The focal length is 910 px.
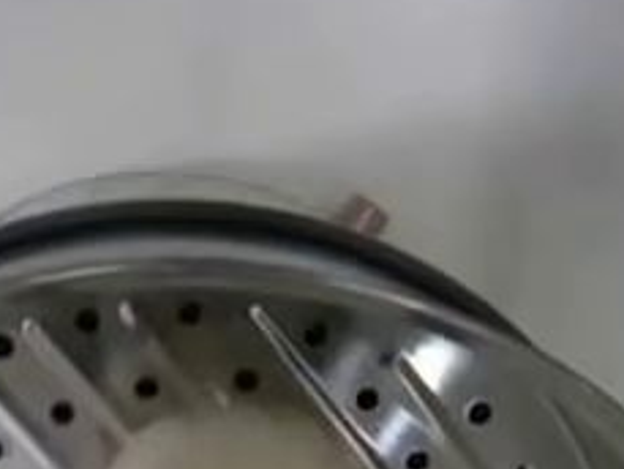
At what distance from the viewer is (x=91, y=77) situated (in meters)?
0.38

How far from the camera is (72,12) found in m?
0.37

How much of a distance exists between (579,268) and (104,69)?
23.5 centimetres

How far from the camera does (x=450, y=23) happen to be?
0.41 metres

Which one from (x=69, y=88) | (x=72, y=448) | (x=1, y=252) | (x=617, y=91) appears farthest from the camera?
(x=617, y=91)

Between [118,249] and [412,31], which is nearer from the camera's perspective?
[118,249]

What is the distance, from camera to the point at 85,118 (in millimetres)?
378

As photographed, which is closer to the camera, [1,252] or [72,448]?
[1,252]

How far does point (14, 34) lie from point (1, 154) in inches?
1.91

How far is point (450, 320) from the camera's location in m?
0.18

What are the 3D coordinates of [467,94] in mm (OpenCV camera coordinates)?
(66, -60, 418)

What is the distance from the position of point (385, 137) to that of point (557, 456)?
0.18 m

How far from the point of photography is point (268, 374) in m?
0.25

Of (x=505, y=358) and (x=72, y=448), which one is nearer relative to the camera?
(x=505, y=358)

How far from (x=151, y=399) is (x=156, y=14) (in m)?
0.19

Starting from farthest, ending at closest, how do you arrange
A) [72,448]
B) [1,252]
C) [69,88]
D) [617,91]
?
[617,91] → [69,88] → [72,448] → [1,252]

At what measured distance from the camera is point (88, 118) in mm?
378

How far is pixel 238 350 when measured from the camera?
24.9 centimetres

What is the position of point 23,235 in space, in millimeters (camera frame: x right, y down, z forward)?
(-61, 0, 184)

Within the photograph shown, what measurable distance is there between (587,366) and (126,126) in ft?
0.80

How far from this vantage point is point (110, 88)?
379 millimetres

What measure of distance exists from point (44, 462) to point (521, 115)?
0.892 feet

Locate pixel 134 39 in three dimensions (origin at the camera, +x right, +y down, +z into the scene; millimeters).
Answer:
(-74, -80, 379)
